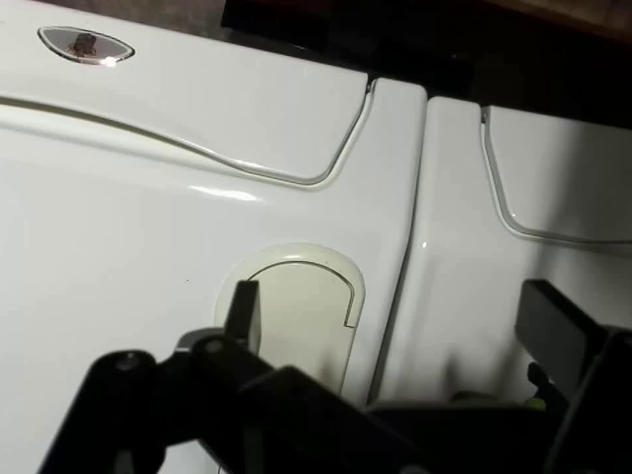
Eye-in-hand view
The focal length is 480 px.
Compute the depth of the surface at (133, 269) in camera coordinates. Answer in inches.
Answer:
18.3 in
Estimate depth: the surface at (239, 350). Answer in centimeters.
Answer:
11.4 cm
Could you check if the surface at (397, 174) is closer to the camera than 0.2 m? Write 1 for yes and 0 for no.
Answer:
0
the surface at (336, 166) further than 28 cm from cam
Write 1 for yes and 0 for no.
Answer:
1
